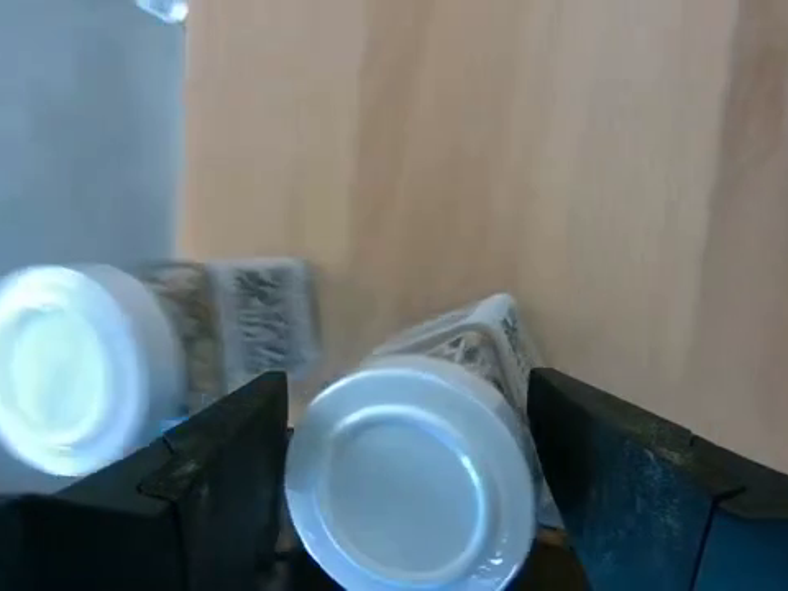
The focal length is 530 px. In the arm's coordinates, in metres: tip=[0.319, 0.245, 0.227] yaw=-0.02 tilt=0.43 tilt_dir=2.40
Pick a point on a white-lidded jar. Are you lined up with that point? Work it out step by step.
White-lidded jar: pixel (399, 476)
Going straight down, the gripper lands at: (412, 393)
Gap right in the picture ~ 0.004 m
Gap up in the picture ~ -0.008 m
Picture right, in the arm's axes = (cos(yaw), sin(yaw)) = (cos(-0.02), sin(-0.02)) = (1.000, -0.020)
Picture up, in the arm's axes = (-sin(yaw), cos(yaw)) = (0.020, 1.000)
Move = gap right * picture right + gap up * picture up = 0.004 * (1.000, -0.020) + (-0.008) * (0.020, 1.000) = (0.004, -0.008) m
Target = tip + move = (0.319, 0.245) + (0.004, -0.008) = (0.323, 0.237) m
Length of the move = sqrt(0.004**2 + (-0.008)**2) = 0.009 m
Lined up (within 0.02 m)? 0.009 < 0.02, so yes
